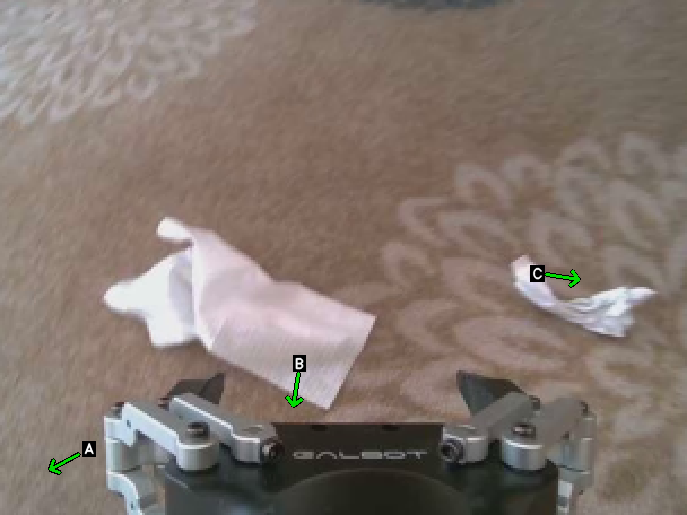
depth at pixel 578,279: 0.343 m
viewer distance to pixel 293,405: 0.309 m
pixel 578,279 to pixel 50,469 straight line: 0.376 m
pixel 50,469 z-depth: 0.301 m
